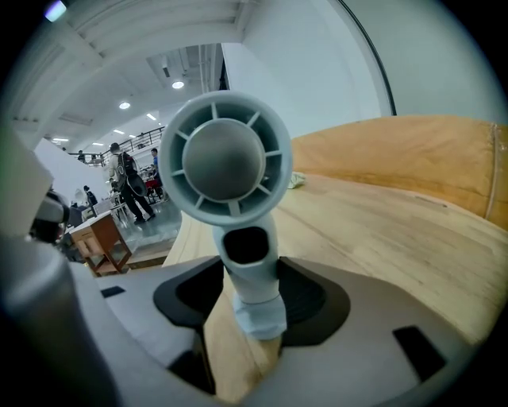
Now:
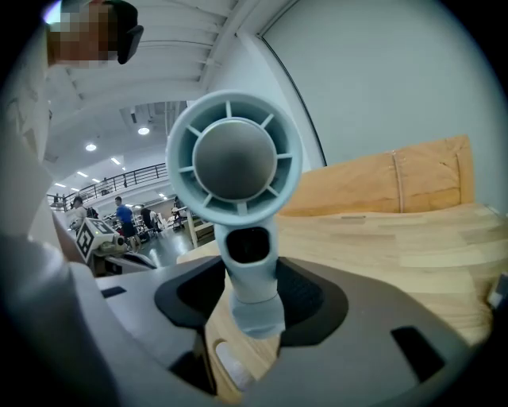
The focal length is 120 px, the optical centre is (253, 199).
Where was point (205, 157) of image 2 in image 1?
moved
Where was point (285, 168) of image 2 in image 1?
moved
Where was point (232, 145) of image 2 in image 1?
moved
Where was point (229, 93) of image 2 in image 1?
moved
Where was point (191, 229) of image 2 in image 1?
hidden
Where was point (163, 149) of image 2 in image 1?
hidden
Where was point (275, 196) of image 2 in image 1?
moved
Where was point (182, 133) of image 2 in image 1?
moved
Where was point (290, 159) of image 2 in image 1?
moved
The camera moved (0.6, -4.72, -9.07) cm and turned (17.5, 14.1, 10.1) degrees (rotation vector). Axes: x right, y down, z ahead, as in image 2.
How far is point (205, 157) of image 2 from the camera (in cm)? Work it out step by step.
Same point in image 1: it moved, so can't triangulate
Depth ≈ 5.7 cm
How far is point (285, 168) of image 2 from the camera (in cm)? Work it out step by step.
Same point in image 1: it moved, so can't triangulate
Depth ≈ 6.9 cm
